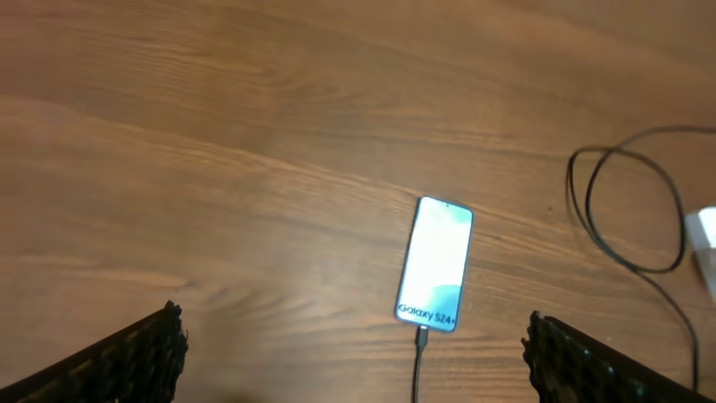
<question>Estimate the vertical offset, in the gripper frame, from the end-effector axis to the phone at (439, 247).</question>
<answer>It's 7.1 in down in the gripper's frame.</answer>
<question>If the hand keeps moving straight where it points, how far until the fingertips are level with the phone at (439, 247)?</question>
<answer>About 12.4 in.</answer>
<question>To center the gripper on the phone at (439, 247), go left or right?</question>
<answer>For the phone at (439, 247), it's right.</answer>
